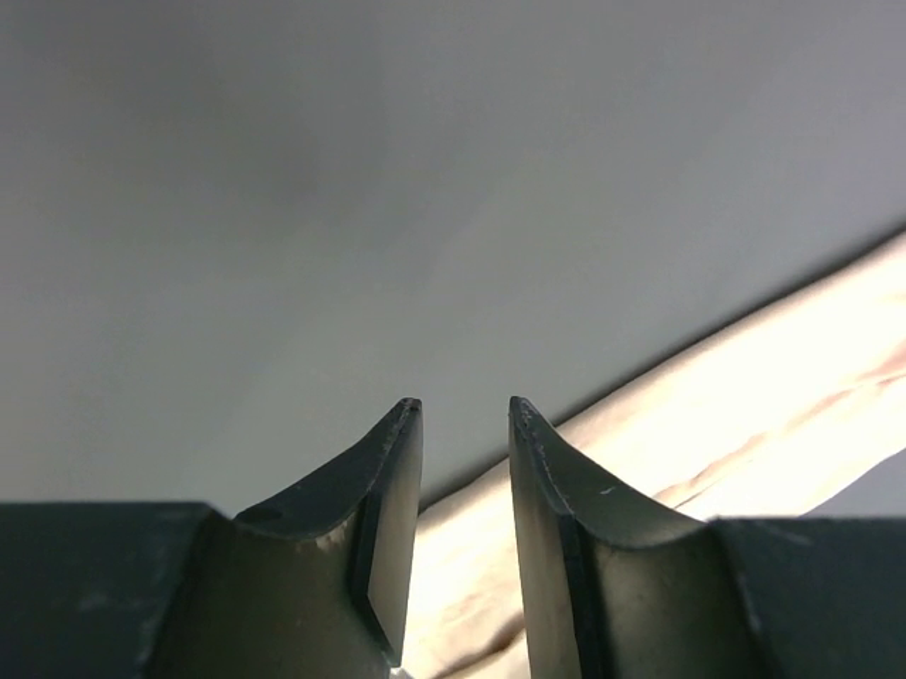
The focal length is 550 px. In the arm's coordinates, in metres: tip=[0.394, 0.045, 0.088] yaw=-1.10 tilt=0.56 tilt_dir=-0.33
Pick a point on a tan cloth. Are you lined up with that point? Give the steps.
Tan cloth: pixel (736, 410)
Going straight down, the gripper lands at: (386, 309)
Offset right in the image: about 0.207 m
Offset up in the image: about -0.105 m
Image right, in the arm's axes = (cos(yaw), sin(yaw)) = (cos(-1.10), sin(-1.10)) = (0.454, -0.891)
Image up, in the arm's axes = (-sin(yaw), cos(yaw)) = (0.891, 0.454)
Move = offset right * image right + offset up * image up = 0.207 * (0.454, -0.891) + (-0.105) * (0.891, 0.454) = (0.000, -0.232) m
Goal = tip + move = (0.394, 0.045) + (0.000, -0.232) = (0.394, -0.187) m
Distance to move = sqrt(0.000^2 + (-0.232)^2) = 0.232 m
Lined up (within 0.02 m)? 0.232 >= 0.02, so no
